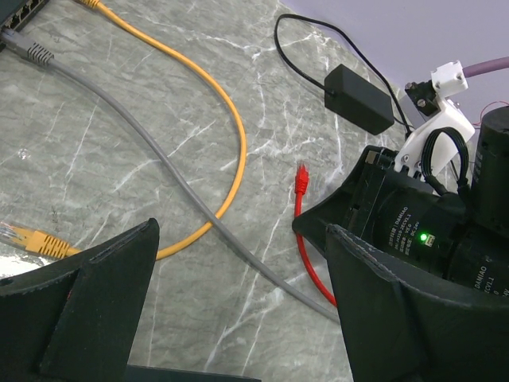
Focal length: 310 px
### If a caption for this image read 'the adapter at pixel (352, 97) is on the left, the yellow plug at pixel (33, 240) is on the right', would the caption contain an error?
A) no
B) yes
B)

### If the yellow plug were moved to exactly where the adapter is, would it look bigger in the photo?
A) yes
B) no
B)

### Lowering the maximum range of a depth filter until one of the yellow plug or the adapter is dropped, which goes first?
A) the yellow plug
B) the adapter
B)

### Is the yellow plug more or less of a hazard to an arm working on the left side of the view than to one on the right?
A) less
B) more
B)

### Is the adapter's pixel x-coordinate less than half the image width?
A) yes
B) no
B)

